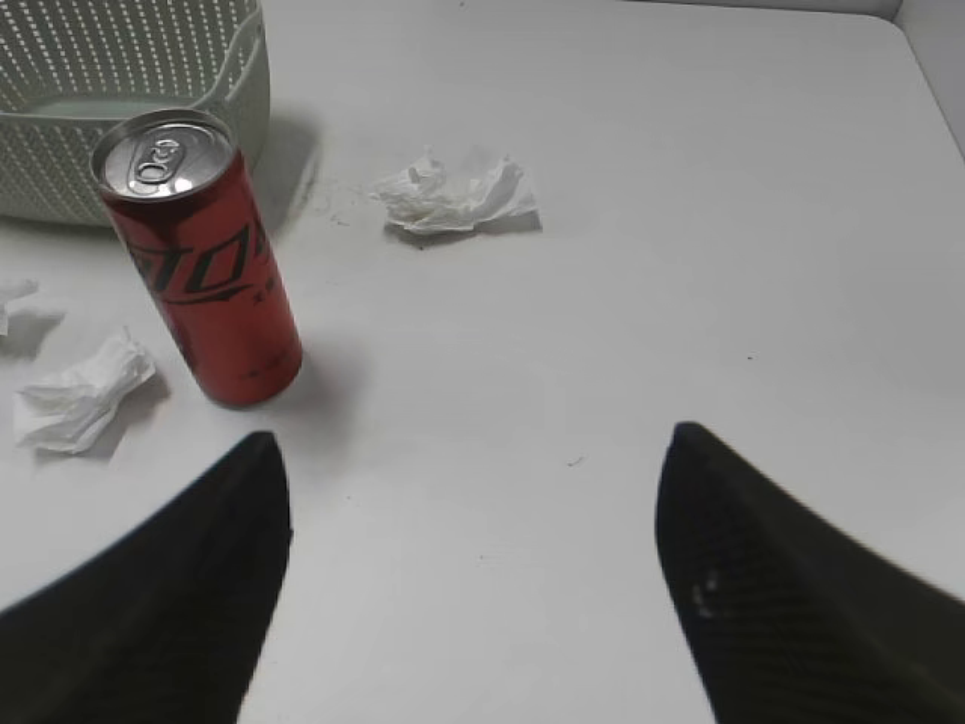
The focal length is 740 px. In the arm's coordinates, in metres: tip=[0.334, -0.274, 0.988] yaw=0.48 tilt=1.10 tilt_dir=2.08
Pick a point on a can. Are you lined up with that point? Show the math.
Can: at (208, 272)
Going straight down, the gripper lands: below the picture
Gap right in the picture ≈ -0.114 m
Gap up in the picture ≈ 0.158 m
Picture right, in the arm's axes = (cos(yaw), sin(yaw)) = (cos(0.48), sin(0.48)) = (0.887, 0.462)
Picture up, in the arm's axes = (-sin(yaw), cos(yaw)) = (-0.462, 0.887)
Move = gap right * picture right + gap up * picture up = -0.114 * (0.887, 0.462) + 0.158 * (-0.462, 0.887) = (-0.174, 0.087) m
Goal = tip + move = (0.334, -0.274) + (-0.174, 0.087) = (0.160, -0.187) m
Length of the move = sqrt((-0.174)^2 + 0.087^2) = 0.195 m
Lined up (within 0.02 m)? 0.195 >= 0.02, so no
